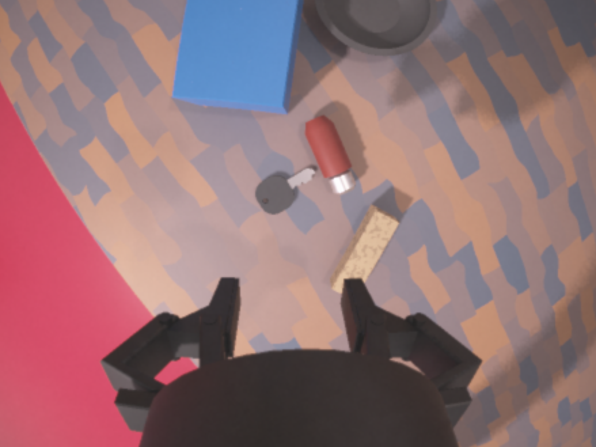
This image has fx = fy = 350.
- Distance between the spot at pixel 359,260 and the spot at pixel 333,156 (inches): 3
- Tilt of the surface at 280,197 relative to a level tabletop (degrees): 0
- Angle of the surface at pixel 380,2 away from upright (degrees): 90
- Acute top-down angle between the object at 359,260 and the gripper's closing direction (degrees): 65
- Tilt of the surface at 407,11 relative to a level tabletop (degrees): 34
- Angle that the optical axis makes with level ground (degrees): 76
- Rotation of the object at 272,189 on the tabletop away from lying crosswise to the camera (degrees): 31
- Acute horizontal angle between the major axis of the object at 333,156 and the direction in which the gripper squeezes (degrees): 65
